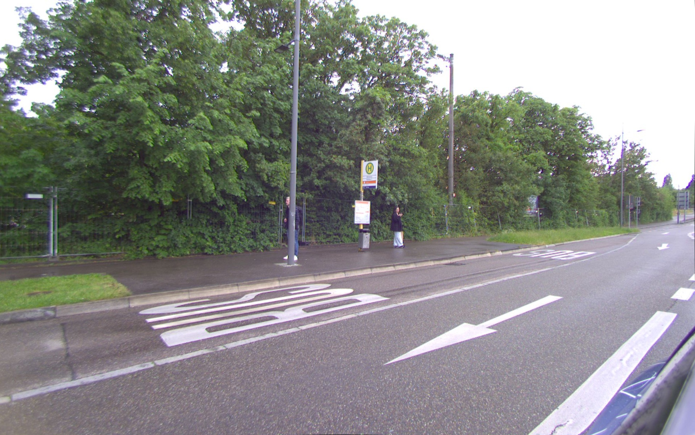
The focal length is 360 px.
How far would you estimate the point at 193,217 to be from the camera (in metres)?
12.1

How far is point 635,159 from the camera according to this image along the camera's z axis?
48289 mm

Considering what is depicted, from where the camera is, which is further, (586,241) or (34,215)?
(586,241)

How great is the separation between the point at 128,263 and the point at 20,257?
246cm

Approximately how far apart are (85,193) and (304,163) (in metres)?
8.40

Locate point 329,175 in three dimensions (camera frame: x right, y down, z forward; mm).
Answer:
(-538, -1529, 14936)

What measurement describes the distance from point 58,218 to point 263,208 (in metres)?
6.50

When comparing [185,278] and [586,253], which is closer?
[185,278]

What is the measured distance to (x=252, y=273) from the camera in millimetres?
8505

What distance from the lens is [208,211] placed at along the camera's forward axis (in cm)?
1268

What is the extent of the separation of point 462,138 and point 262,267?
68.0ft

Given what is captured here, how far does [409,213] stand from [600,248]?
9290mm

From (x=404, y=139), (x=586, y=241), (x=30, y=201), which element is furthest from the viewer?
(x=586, y=241)

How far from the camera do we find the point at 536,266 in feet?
36.5

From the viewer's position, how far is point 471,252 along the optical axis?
13.7 metres

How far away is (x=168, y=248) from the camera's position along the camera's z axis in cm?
1143

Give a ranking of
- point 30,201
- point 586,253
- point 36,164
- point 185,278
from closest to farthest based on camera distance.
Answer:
point 185,278 → point 30,201 → point 36,164 → point 586,253

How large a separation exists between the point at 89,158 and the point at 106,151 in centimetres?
52

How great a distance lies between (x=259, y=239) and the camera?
1358 centimetres

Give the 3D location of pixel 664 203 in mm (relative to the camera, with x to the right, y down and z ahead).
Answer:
(58814, -1660, 65774)

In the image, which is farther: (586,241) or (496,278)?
(586,241)

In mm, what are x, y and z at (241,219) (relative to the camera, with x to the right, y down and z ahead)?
(-3692, 209, 13158)

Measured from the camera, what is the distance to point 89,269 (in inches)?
341
